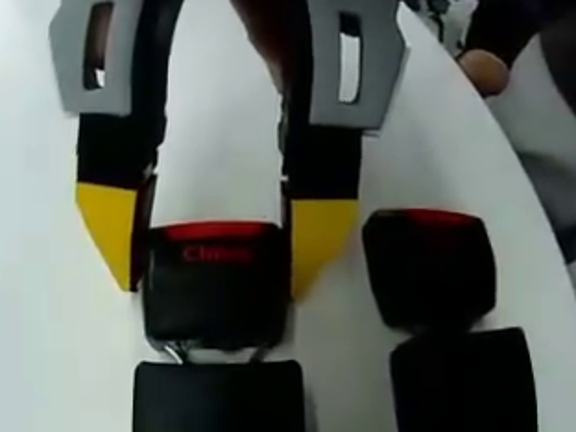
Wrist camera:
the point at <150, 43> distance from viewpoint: 11.0 centimeters
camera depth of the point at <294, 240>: 12.9 centimeters
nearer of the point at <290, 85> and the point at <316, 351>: the point at <290, 85>
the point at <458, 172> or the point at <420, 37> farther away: the point at <420, 37>
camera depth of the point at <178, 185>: 18.0 centimeters
